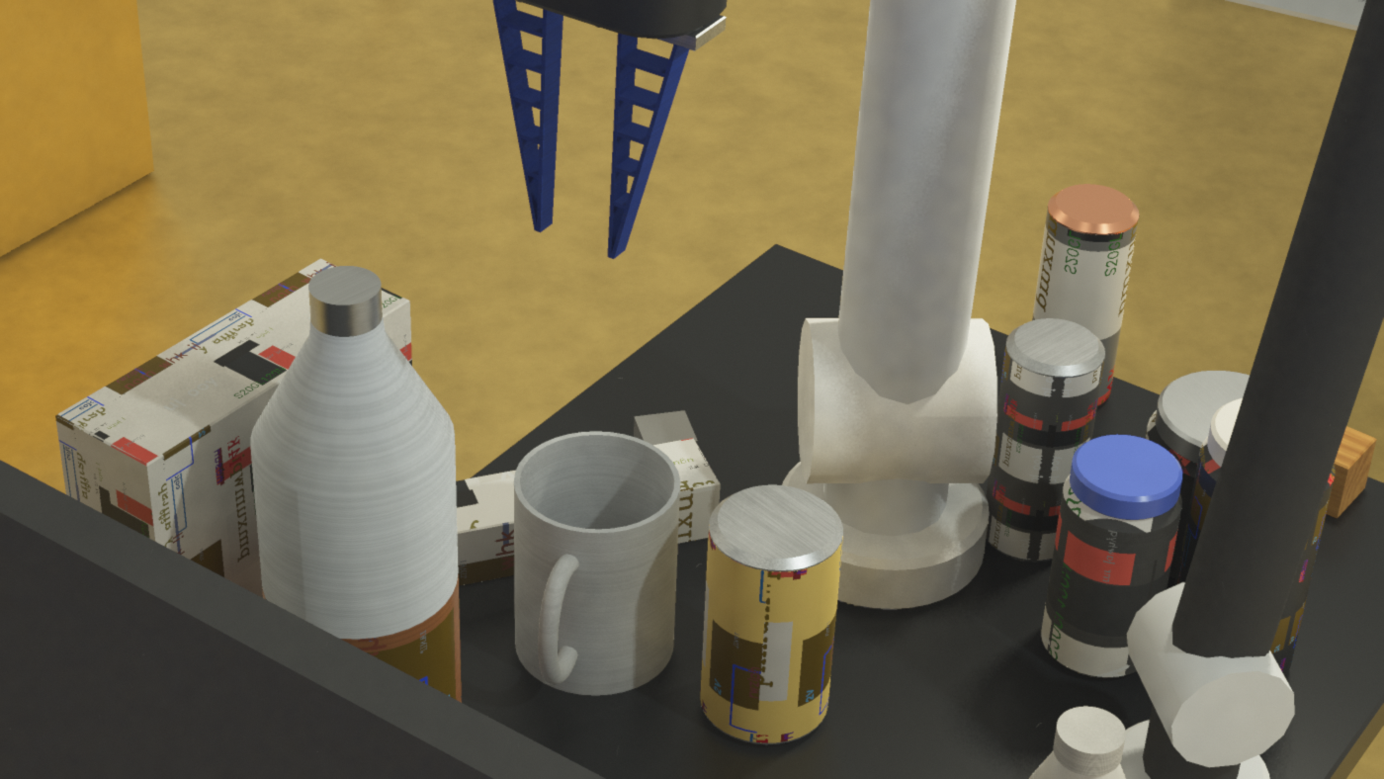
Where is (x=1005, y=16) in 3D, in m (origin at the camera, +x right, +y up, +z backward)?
(0.146, 0.174, -1.175)

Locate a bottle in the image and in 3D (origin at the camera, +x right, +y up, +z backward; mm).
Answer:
(361,489), at (-139, -42, -1057)

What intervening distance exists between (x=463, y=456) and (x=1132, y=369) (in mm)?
710

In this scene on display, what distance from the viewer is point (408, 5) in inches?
128.03

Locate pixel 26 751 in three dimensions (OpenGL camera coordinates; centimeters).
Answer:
(-24.1, -13.1, -91.0)

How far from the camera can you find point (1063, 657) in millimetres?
1327

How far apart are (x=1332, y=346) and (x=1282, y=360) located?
0.91 inches

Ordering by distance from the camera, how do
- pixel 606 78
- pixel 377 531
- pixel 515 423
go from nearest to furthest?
pixel 377 531 < pixel 515 423 < pixel 606 78

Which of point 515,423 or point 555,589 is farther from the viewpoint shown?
point 515,423

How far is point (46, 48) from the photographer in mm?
2673

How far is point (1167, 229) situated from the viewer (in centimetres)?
286.5

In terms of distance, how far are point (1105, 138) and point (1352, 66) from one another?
2044 millimetres

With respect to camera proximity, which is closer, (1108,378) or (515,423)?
(1108,378)

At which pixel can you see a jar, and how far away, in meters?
(1110, 551), 1.274 meters

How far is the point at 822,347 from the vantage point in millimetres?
1319

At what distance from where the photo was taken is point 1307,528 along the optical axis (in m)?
1.124

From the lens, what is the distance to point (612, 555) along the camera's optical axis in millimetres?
1253

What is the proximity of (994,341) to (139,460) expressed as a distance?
66.0cm

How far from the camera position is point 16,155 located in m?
2.692
